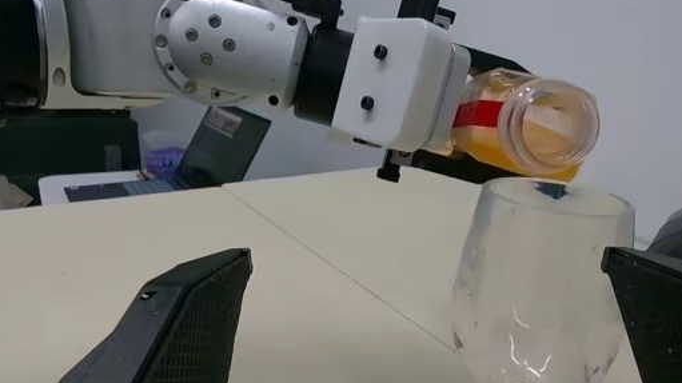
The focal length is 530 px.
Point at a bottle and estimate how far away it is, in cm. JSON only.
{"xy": [522, 122], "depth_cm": 20.4}
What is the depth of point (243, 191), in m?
0.701
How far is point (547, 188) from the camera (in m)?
0.206
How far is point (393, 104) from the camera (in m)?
0.188
